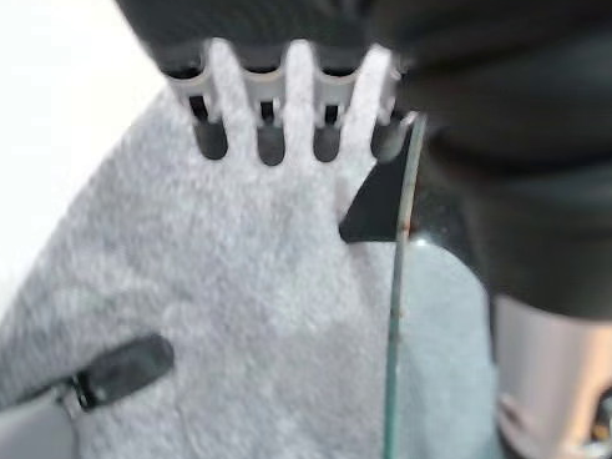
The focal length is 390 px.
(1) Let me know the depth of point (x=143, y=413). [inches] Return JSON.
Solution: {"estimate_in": 21.9}
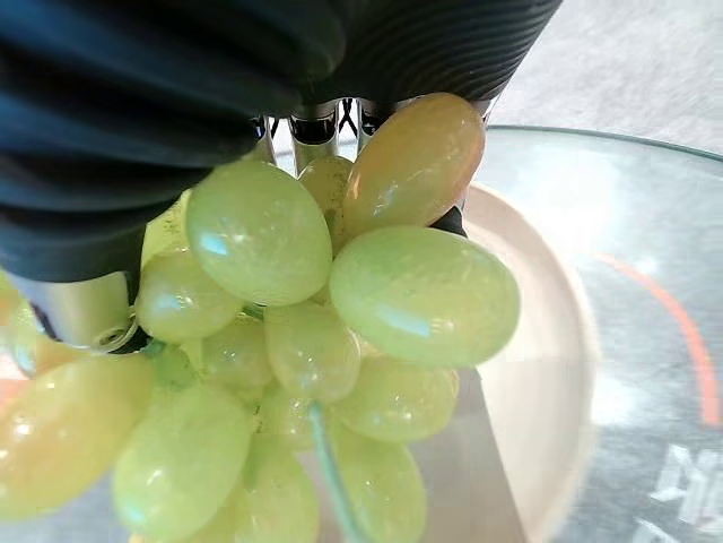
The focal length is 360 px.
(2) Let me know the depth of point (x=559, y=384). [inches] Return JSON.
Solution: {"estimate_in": 5.8}
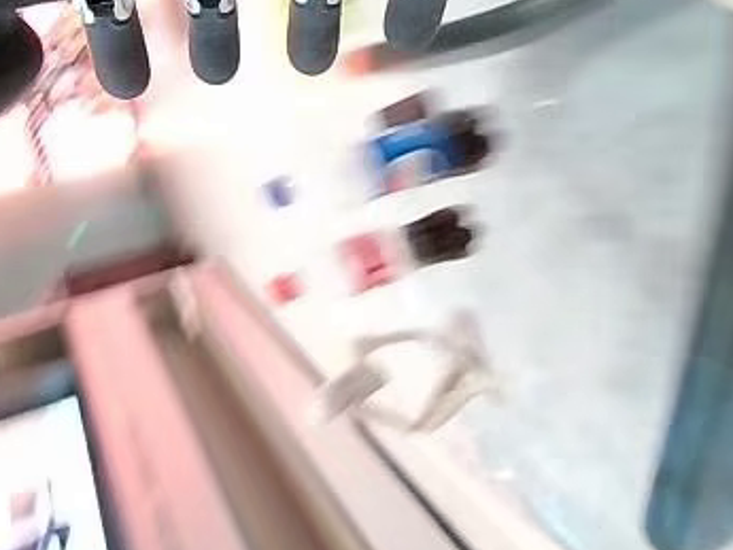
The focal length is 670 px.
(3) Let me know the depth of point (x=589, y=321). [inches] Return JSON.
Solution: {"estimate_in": 26.7}
